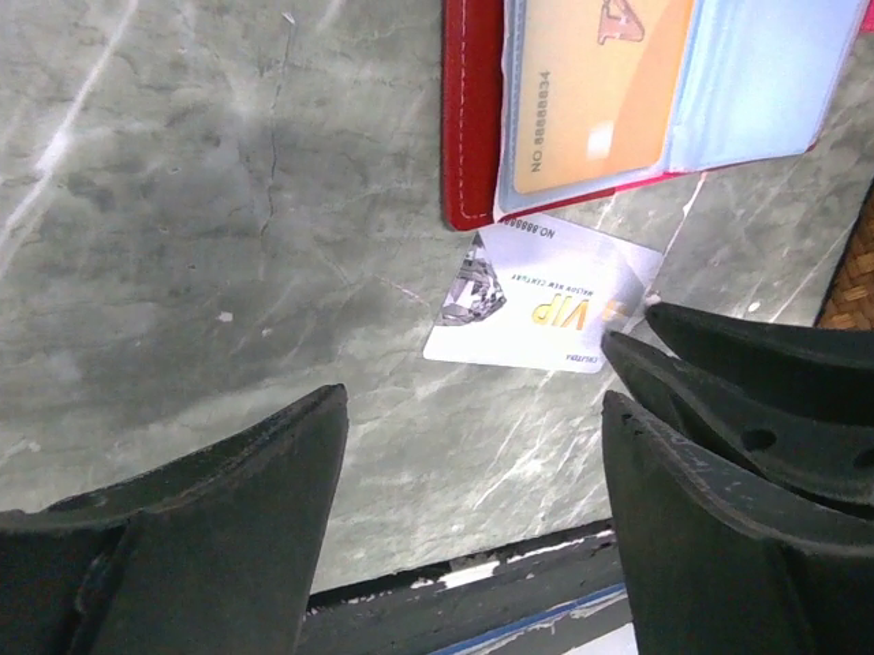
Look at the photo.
Query: With the camera held level facing north, which way from centre lies the tan-orange credit card at (601, 62), west or east?
Result: east
Query: Is the tan-orange credit card at (601, 62) neither left of the centre nor in the exact middle of the photo?
Result: yes
